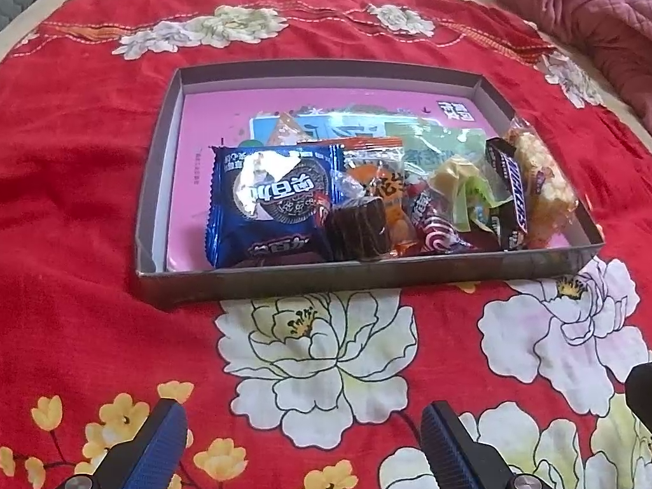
Would cropping away the left half of this picture keep the part of the shallow grey tray near (161, 287) in view?
no
To centre the shallow grey tray near (161, 287) in the next shot, should the wrist yaw left or right?
left
